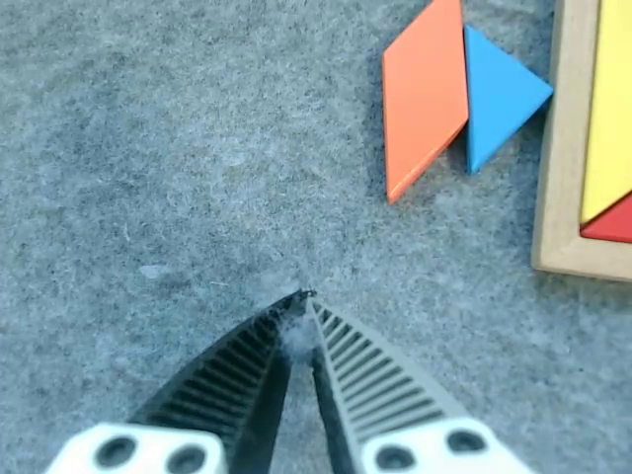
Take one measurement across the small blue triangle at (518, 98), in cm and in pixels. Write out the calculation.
True size ≈ 2.2 cm
Edges: (469, 99), (548, 98)
Size in pixels = √((548 - 469)² + (99 - 98)²) = 79 px
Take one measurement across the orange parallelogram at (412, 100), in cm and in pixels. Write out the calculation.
True size ≈ 2.4 cm
Edges: (383, 102), (466, 99)
Size in pixels = √((466 - 383)² + (102 - 99)²) = 83 px
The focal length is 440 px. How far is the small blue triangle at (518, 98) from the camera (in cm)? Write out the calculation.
Distance from the camera = focal length × true size / size in pixels = 440 × 2.2 / 79 = 12.3 cm
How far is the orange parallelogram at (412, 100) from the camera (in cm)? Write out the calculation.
Distance from the camera = focal length × true size / size in pixels = 440 × 2.4 / 83 = 12.7 cm
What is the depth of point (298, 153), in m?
0.150
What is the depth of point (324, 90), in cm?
15.2
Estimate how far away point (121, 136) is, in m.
0.162
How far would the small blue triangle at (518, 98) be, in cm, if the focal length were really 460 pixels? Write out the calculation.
Distance from the camera = focal length × true size / size in pixels = 460 × 2.2 / 79 = 12.8 cm
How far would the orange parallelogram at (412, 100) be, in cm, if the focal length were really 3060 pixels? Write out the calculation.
Distance from the camera = focal length × true size / size in pixels = 3060 × 2.4 / 83 = 88.5 cm
